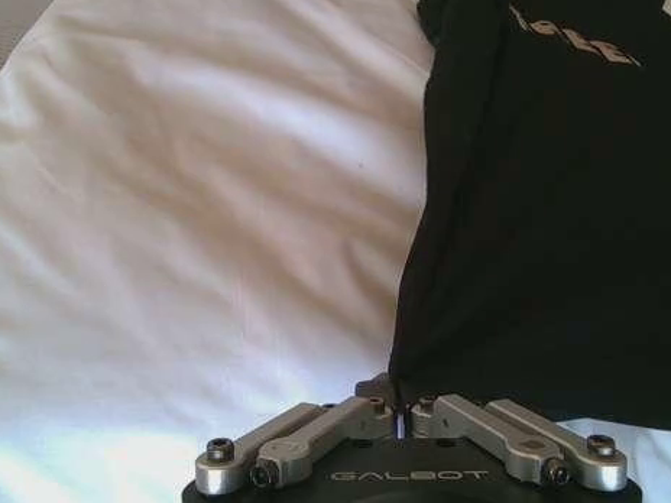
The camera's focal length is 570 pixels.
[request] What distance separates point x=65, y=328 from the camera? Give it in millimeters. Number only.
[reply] 224
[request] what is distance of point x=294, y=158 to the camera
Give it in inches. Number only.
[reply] 13.1
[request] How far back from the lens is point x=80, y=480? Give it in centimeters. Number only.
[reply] 20.1
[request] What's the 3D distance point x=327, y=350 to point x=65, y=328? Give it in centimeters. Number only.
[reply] 10.4
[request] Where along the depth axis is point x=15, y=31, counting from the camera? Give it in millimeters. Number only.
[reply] 726
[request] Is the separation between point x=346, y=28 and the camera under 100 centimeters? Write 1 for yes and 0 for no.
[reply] 1
